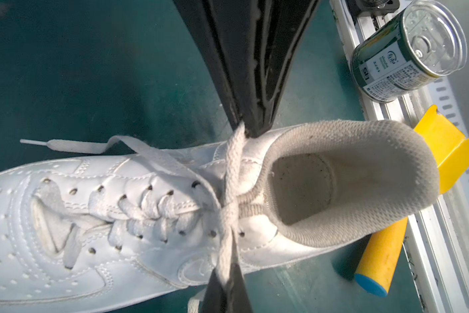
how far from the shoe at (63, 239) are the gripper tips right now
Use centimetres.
8.0 centimetres

